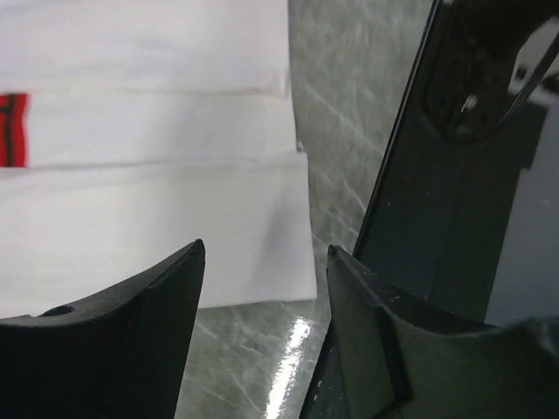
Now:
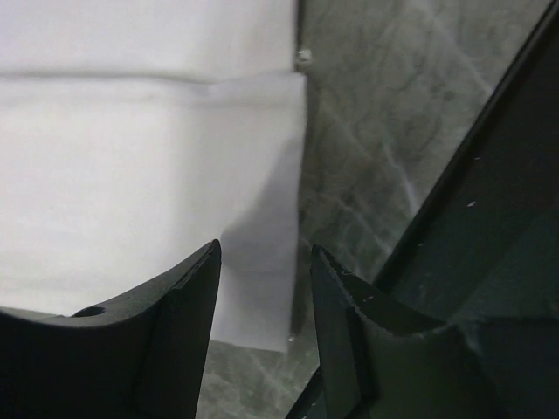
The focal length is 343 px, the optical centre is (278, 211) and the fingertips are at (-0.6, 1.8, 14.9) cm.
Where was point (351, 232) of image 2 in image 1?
[336, 227]
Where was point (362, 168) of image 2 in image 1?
[336, 194]
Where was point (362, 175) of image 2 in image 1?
[336, 197]
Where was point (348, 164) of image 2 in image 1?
[329, 192]
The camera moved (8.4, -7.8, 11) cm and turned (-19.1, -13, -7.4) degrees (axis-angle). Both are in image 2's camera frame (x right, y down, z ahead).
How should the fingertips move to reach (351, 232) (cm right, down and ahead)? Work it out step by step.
Match in image 1: (336, 227)
Lens distortion: small
Corrected for the turn = (336, 227) rotated by (19.1, 13, 7.4) degrees = (430, 121)
Parallax in y = 121 − 232 = -111 px
Pixels from centre = 121 − 211 = -90 px
Depth = (focal length × move down − pixels from centre × move ahead) / parallax = (343 × (-7.8) − (-90) × 11) / (-111) = (-2675.4 − (-990)) / (-111) = -1685.4 / (-111) = 15.2 cm
Right of the camera = (x − centre x) × depth / focal length = (351 − 278) × 15.2 / 343 = 3.2 cm
Down from the camera = (y − centre y) × depth / focal length = (232 − 211) × 15.2 / 343 = 0.9 cm
Offset = (right, down, depth) − fingertips = (3.2, 0.9, 15.2) − (-0.6, 1.8, 14.9) = (3.8, -0.9, 0.3) cm
Between the fingers? maybe
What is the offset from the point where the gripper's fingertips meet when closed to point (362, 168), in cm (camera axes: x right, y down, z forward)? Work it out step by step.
Match in image 1: (336, 194)
Lens distortion: small
Corrected for the turn = (336, 194) rotated by (19.1, 13, 7.4) degrees = (439, 82)
Parallax in y = 82 − 168 = -86 px
Pixels from centre = 82 − 211 = -129 px
Depth = (focal length × move down − pixels from centre × move ahead) / parallax = (343 × (-7.8) − (-129) × 11) / (-86) = (-2675.4 − (-1419)) / (-86) = -1256.4 / (-86) = 14.6 cm
Right of the camera = (x − centre x) × depth / focal length = (362 − 278) × 14.6 / 343 = 3.6 cm
Down from the camera = (y − centre y) × depth / focal length = (168 − 211) × 14.6 / 343 = -1.8 cm
Offset = (right, down, depth) − fingertips = (3.6, -1.8, 14.6) − (-0.6, 1.8, 14.9) = (4.2, -3.6, -0.3) cm
Between the fingers? no
